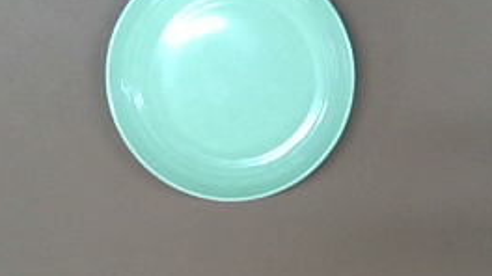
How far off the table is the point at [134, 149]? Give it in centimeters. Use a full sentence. The point at [134, 149] is 2.6 cm above the table.
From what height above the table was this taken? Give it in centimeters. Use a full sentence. The camera is 60.4 cm above the table.
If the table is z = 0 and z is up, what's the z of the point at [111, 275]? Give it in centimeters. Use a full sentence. Relative to the table, the height of the point at [111, 275] is 0.0 cm.
